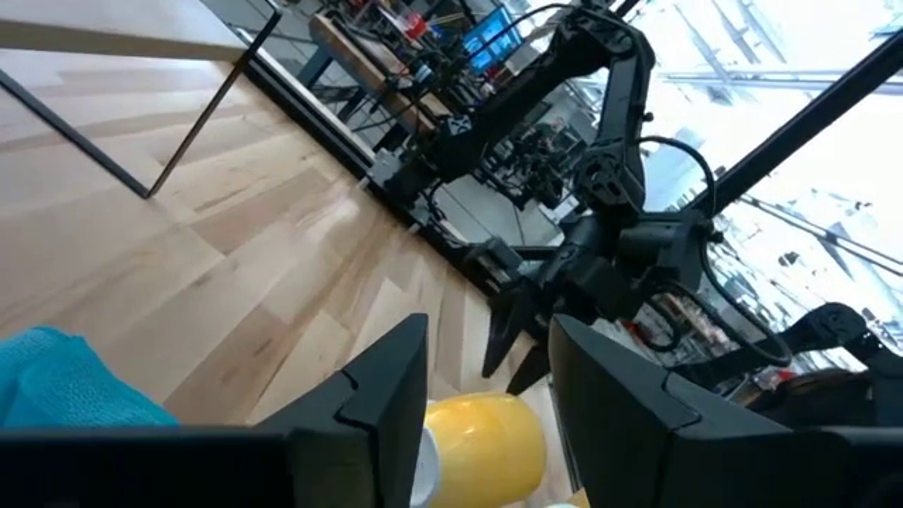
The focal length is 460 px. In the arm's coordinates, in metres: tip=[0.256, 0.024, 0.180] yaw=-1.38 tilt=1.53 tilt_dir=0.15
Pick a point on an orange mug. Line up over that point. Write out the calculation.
Orange mug: pixel (484, 425)
Spot straight below the gripper: below the image
Offset right in the image ≈ 0.135 m
Offset up in the image ≈ 0.164 m
Image right, in the arm's axes = (cos(yaw), sin(yaw)) = (cos(-1.38), sin(-1.38)) = (0.190, -0.982)
Image up, in the arm's axes = (-sin(yaw), cos(yaw)) = (0.982, 0.190)
Move = offset right · image right + offset up · image up = 0.135 · (0.190, -0.982) + 0.164 · (0.982, 0.190) = (0.187, -0.101) m
New position = tip + move = (0.256, 0.024) + (0.187, -0.101) = (0.443, -0.077) m
Distance to move = √(0.187² + (-0.101)²) = 0.213 m
Lined up to begin with (within 0.02 m)? 0.213 ≥ 0.02, so no
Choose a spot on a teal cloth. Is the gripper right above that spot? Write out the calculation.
Teal cloth: pixel (61, 388)
Spot straight below the gripper: below the image
Offset right in the image ≈ -0.085 m
Offset up in the image ≈ 0.072 m
Image right, in the arm's axes = (cos(yaw), sin(yaw)) = (cos(-1.38), sin(-1.38)) = (0.190, -0.982)
Image up, in the arm's axes = (-sin(yaw), cos(yaw)) = (0.982, 0.190)
Move = offset right · image right + offset up · image up = -0.085 · (0.190, -0.982) + 0.072 · (0.982, 0.190) = (0.055, 0.097) m
New position = tip + move = (0.256, 0.024) + (0.055, 0.097) = (0.311, 0.121) m
Distance to move = √(0.055² + 0.097²) = 0.112 m
Lined up (within 0.02 m)? 0.112 ≥ 0.02, so no
